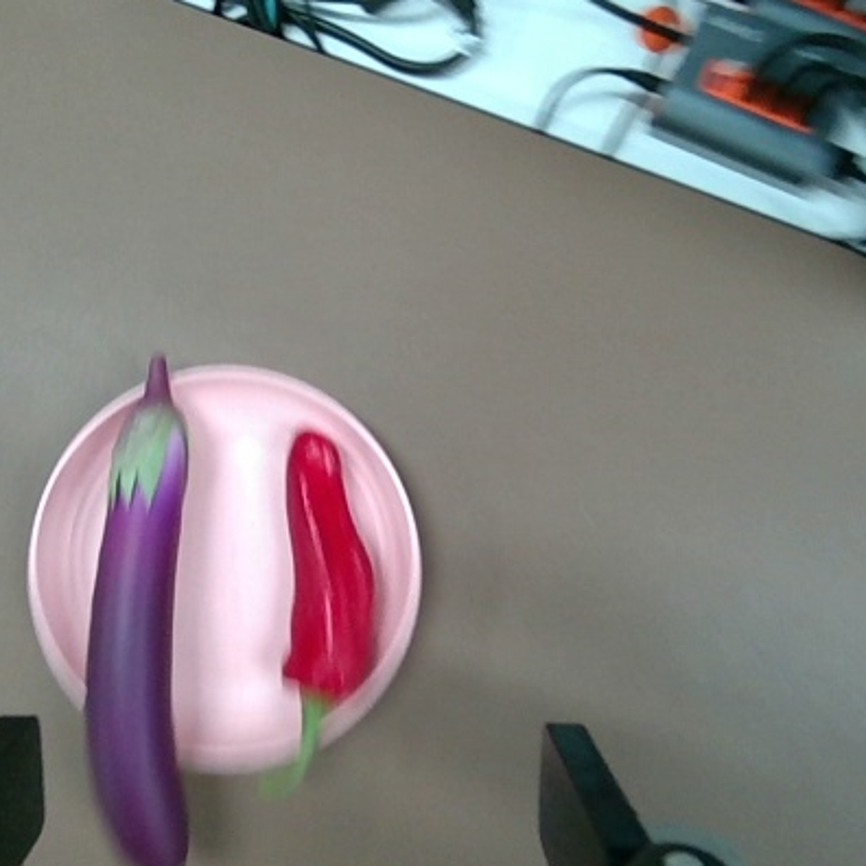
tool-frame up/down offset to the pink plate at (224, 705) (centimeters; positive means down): 9.3
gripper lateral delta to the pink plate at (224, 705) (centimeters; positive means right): -5.3
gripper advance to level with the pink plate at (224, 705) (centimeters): 26.7
